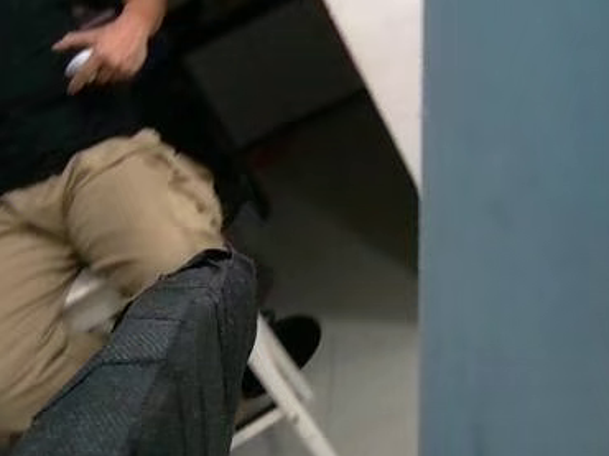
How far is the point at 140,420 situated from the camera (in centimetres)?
7.0

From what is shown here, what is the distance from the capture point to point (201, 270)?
0.096 metres

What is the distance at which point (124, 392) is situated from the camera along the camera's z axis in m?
0.073

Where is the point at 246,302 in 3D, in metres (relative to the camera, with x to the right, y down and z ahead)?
(-0.008, 0.011, 0.099)

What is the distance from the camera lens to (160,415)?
0.073 m

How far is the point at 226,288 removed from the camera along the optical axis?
0.306 ft

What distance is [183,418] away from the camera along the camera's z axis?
78 millimetres

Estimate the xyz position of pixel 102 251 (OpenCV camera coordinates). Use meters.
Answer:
(-0.312, 0.034, 1.093)

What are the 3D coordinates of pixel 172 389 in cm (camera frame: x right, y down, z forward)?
(-1.4, 1.7, 7.6)

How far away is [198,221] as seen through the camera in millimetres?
1105

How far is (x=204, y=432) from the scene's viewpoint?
0.083 metres

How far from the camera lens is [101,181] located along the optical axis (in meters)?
1.101
